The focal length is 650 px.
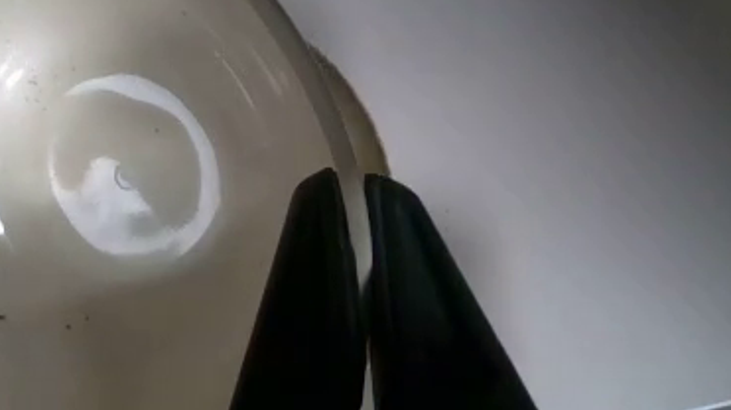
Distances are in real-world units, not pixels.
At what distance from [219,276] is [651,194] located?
125 millimetres

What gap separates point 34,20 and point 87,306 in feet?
0.251

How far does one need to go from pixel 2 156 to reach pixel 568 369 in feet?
0.549

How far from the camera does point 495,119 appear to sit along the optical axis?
21.3 centimetres

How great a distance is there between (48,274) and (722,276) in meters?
0.185

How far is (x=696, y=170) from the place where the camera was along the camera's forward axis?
0.192 m

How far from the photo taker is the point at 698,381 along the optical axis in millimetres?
176

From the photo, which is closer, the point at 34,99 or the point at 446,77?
the point at 34,99

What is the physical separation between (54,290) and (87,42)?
6.9cm

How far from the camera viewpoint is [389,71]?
0.232 meters

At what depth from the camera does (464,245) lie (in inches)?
8.03

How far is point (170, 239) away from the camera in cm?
17.1

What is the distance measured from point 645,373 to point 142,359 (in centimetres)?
13.5

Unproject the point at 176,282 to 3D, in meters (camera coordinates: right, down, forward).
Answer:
(-0.051, 0.021, 0.170)

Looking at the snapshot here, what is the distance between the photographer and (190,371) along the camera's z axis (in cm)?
16.1

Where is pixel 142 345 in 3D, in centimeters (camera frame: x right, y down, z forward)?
(-6.0, 3.8, 16.7)

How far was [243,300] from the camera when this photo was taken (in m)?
0.160

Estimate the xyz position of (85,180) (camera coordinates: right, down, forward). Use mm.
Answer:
(-77, -7, 171)

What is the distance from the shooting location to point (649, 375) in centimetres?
17.9
